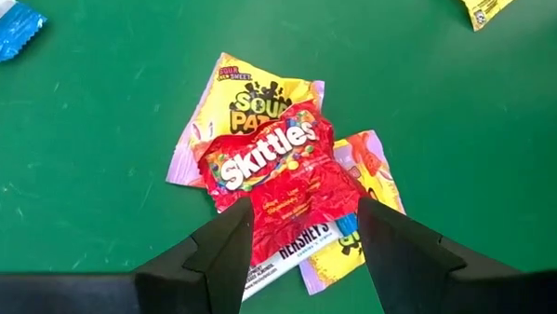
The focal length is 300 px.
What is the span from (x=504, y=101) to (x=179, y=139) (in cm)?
26.9

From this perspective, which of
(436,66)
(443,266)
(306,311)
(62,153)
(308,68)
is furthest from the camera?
(436,66)

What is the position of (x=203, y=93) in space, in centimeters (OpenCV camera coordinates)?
(-4.4, -3.7, 17.6)

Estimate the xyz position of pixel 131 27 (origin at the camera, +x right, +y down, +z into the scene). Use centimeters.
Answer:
(-8.3, -7.3, 17.1)

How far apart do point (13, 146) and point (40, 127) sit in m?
0.01

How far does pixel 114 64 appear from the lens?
16.4 centimetres

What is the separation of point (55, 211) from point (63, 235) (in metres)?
0.01

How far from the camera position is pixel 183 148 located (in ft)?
0.54

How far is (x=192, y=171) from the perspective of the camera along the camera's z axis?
0.16m

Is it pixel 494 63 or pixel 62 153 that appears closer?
pixel 62 153

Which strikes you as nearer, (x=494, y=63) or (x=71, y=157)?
(x=71, y=157)

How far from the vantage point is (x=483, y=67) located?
0.840ft

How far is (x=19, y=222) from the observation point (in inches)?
5.44

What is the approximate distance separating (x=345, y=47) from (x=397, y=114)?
60mm

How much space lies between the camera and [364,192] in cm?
16.8

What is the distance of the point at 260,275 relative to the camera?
158 mm

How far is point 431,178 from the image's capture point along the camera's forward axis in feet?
0.71

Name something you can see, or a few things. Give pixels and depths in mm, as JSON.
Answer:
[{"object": "yellow packet", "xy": [247, 97], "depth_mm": 171}, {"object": "white-and-blue bar", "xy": [294, 251], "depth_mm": 162}]
